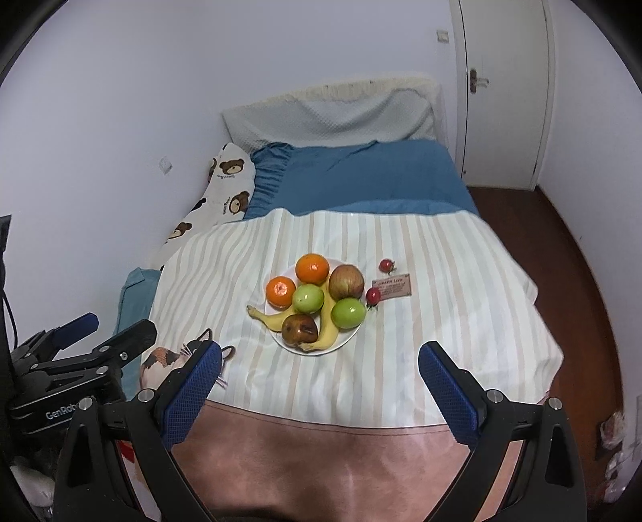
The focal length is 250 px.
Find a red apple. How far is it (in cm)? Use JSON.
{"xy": [346, 281], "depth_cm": 43.2}
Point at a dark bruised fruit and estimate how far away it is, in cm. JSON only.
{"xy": [299, 329], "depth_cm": 41.1}
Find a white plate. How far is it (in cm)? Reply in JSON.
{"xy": [343, 339], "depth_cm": 42.8}
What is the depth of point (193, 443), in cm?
33.7
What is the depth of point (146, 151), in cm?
90.5
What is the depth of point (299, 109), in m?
1.389
